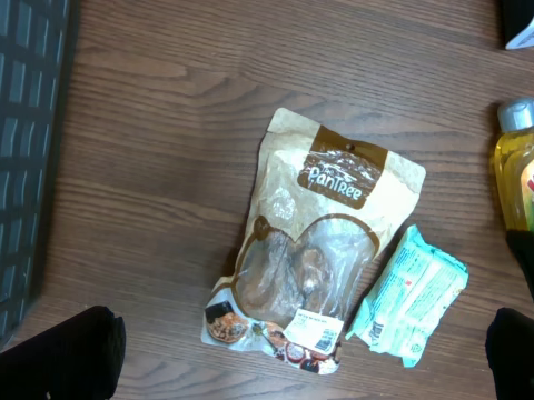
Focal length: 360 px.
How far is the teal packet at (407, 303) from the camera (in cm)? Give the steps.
Actual size ≈ 11.6 cm
Edge pixels: (378, 351), (441, 250)
Apparent size = sqrt((441 - 378)^2 + (351 - 250)^2) = 119 px
Distance from the camera = focal length * actual size / apparent size = 360 * 11.6 / 119 = 35.1 cm
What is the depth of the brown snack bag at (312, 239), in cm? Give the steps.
Actual size ≈ 21.5 cm
Edge pixels: (267, 352), (352, 140)
Apparent size = sqrt((352 - 267)^2 + (352 - 140)^2) = 228 px
Distance from the camera = focal length * actual size / apparent size = 360 * 21.5 / 228 = 33.9 cm
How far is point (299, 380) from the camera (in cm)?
37.0
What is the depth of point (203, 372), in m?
0.362
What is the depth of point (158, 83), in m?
0.332
